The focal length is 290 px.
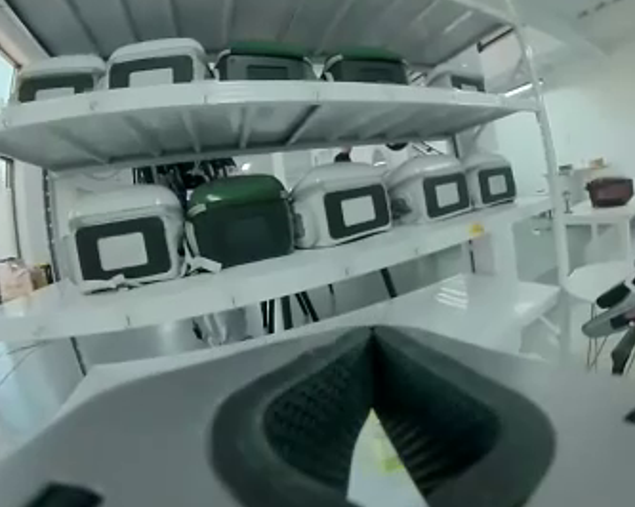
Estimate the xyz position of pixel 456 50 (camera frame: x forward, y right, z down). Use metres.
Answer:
(1.112, 0.693, -1.023)

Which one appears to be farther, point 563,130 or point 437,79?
point 563,130

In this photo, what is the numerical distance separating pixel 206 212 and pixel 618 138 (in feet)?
15.99

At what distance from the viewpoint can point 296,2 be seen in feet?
2.41

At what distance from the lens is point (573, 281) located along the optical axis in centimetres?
92.9

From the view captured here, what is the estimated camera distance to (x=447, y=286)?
4.652ft

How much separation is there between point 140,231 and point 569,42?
13.468 ft

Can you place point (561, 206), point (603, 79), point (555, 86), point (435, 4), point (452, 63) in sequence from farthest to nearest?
point (555, 86) > point (603, 79) > point (452, 63) > point (561, 206) > point (435, 4)

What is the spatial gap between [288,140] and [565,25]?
10.747 ft

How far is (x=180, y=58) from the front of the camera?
630 mm

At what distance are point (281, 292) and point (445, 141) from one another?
1.34 m

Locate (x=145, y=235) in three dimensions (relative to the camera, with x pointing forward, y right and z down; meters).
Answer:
(0.689, -0.427, -0.031)

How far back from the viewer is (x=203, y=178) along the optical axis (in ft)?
4.79

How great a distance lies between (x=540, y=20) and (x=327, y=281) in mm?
3063

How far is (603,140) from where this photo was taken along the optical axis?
2.62 meters

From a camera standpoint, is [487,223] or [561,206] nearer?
[487,223]

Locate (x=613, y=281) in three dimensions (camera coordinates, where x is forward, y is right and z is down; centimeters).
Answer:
(79.3, 112.8, 17.8)

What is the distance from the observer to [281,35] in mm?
937

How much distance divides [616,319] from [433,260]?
3.17m

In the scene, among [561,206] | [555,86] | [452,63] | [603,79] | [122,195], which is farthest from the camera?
[555,86]

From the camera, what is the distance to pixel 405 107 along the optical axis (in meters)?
0.75

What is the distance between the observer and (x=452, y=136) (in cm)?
139.8
